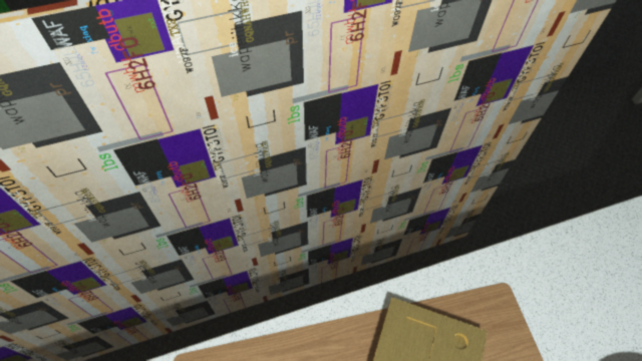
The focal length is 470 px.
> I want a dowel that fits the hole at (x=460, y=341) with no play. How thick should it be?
2.4 cm
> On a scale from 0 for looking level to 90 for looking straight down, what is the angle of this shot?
58 deg
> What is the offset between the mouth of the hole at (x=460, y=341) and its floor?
1.0 cm
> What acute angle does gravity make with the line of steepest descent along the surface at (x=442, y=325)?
90 deg
